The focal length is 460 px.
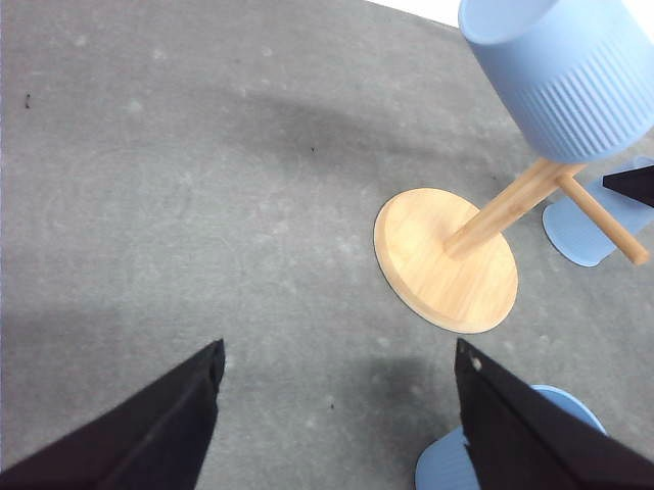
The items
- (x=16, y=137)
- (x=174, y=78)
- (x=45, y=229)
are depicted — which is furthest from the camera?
(x=174, y=78)

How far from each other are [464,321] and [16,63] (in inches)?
16.93

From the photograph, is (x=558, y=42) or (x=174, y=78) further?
(x=174, y=78)

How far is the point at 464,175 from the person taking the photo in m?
0.53

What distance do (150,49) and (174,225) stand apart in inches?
7.74

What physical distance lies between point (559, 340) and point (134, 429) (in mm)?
450

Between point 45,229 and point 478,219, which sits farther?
point 478,219

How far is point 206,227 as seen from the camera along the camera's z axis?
368mm

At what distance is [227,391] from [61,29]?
0.35 meters

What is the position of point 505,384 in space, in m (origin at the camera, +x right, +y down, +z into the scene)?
(0.036, 0.031, 0.102)

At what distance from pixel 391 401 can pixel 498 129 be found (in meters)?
0.41

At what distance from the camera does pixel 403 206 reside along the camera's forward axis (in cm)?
44.9

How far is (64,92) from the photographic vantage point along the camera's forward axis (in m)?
0.38

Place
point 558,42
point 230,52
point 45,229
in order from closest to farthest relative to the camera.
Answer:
point 558,42 → point 45,229 → point 230,52

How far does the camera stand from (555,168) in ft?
1.08

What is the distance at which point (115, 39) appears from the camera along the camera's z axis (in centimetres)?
43.1

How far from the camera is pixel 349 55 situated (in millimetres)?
562

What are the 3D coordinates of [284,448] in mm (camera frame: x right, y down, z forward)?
(-37, 134, 306)

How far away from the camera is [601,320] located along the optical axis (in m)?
0.49

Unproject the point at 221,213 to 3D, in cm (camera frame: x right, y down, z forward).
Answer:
(-9.7, -2.5, 38.0)

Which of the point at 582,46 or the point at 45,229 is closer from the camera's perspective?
the point at 582,46

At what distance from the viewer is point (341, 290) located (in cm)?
38.7

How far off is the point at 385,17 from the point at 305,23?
0.14 m
